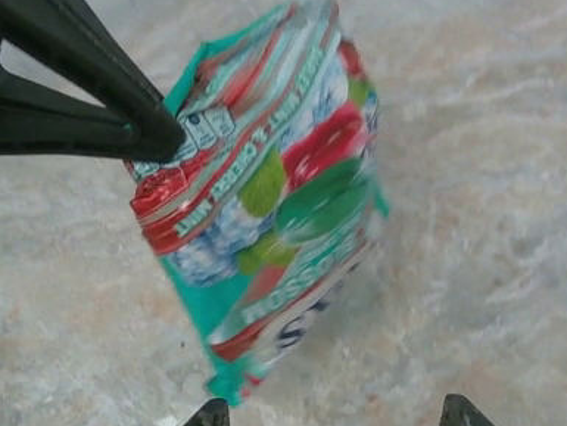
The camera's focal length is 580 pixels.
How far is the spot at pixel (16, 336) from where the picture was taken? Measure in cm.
Around 36.9 cm
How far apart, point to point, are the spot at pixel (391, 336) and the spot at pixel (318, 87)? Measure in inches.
Around 5.8 in
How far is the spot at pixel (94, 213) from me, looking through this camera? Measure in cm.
Around 43.7 cm
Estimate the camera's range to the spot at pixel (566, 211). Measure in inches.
Around 12.8 in
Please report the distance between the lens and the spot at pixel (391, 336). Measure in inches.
Around 11.8 in
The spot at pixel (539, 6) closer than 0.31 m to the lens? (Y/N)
N
